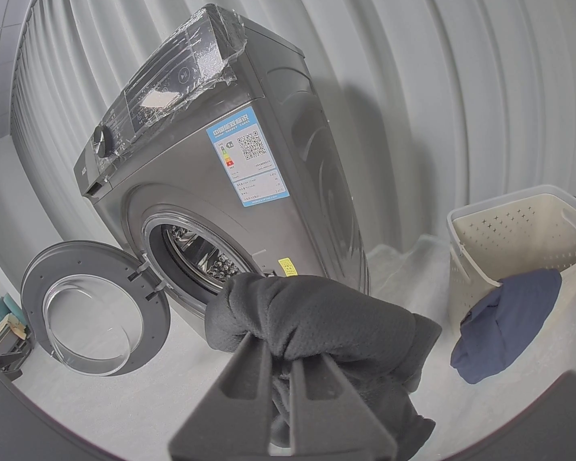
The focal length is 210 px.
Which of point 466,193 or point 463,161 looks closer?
point 463,161

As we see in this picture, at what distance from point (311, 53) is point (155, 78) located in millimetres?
565

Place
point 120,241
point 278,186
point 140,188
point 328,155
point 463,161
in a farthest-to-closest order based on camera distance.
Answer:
point 463,161 > point 120,241 > point 328,155 > point 140,188 > point 278,186

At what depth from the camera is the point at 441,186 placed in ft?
2.235

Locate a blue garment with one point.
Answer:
(505,323)

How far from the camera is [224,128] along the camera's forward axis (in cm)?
21.0

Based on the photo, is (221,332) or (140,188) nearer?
(221,332)

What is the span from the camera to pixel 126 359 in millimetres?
419

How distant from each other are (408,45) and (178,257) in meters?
0.960

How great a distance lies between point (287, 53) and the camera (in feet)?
1.014

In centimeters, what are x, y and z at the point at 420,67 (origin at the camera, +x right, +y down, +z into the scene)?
(42.7, -49.4, 47.3)

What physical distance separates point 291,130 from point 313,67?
495 millimetres

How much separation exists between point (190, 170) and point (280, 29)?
580 millimetres

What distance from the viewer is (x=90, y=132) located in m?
0.893

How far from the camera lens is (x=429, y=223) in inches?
32.23

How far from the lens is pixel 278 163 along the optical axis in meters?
0.221

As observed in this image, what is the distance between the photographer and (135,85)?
0.665 ft

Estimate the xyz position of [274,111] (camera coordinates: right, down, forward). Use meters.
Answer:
(-0.015, -0.134, 0.212)
